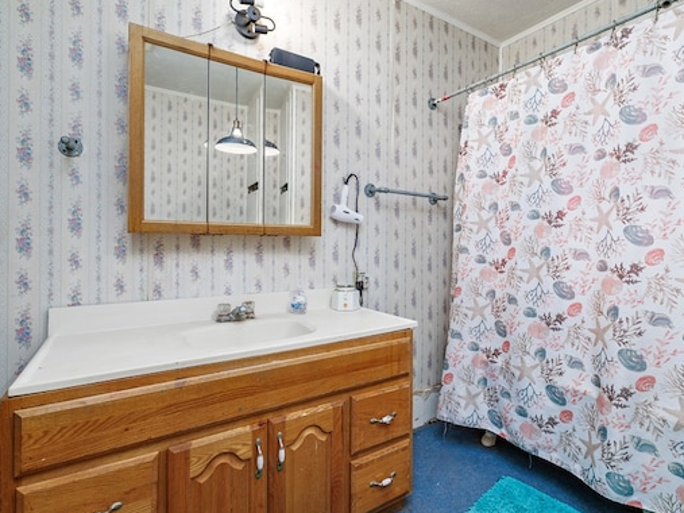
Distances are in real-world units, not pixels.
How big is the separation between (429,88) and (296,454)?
1943 mm

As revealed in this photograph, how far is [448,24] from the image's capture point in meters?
2.03

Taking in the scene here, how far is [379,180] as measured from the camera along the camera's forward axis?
1865 mm

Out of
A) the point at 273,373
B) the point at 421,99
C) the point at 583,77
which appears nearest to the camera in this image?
the point at 273,373

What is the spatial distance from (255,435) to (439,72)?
2.06 meters

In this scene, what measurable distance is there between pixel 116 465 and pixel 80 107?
1134 mm

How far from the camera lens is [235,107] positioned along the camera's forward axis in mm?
1457

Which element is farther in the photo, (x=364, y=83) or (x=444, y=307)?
(x=444, y=307)

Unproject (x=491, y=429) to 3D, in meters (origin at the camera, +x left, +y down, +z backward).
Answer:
(-0.75, 0.86, -1.72)

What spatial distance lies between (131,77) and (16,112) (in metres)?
0.36

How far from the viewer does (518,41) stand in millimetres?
2160

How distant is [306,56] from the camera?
1633mm

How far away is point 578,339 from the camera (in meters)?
1.39

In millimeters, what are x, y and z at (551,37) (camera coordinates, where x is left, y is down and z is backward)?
(-1264, -1321, -1972)

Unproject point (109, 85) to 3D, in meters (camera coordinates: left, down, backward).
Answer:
(0.81, -0.61, -1.31)

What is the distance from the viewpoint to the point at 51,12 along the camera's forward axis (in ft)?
4.07

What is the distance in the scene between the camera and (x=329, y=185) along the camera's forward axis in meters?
1.72

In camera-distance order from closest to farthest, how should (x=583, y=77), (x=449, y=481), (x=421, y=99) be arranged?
(x=583, y=77) < (x=449, y=481) < (x=421, y=99)

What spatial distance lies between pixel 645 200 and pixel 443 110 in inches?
48.2

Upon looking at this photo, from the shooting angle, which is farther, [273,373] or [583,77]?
[583,77]

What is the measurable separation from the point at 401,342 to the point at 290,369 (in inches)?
18.2

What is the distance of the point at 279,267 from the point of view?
5.30 feet
